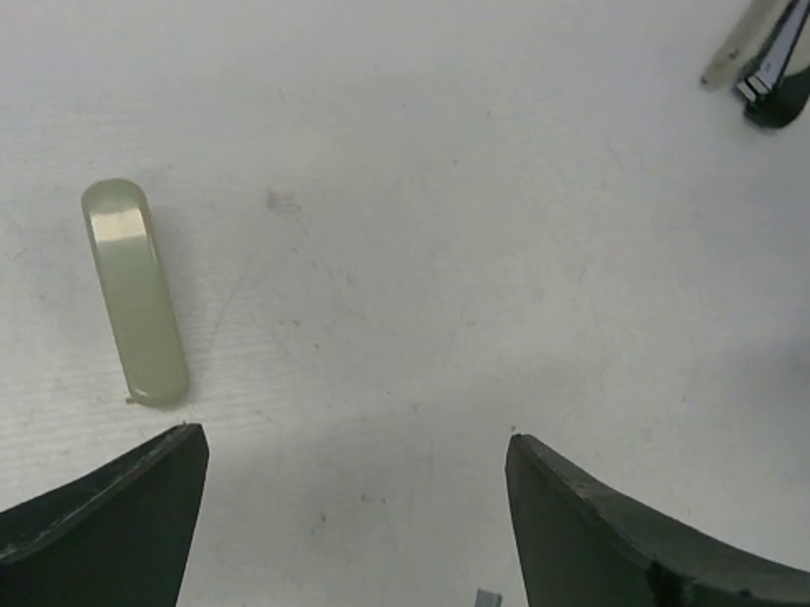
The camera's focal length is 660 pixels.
Q: What width must the gripper clear to close on the plain beige bar? Answer in centimetres. No need to be exact. Digits only.
A: 3
Q: What would a ruler say the plain beige bar is, lengthwise? Answer in centimetres. No need to be exact. Digits only.
A: 10
Q: Which is nearer to the camera, would you say: the plain beige bar or the stapler?
A: plain beige bar
Q: Any idea how far the stapler at column 782, row 40 is from the plain beige bar at column 135, row 289? Answer in centimetres. No need to be exact. Digits only.
A: 43
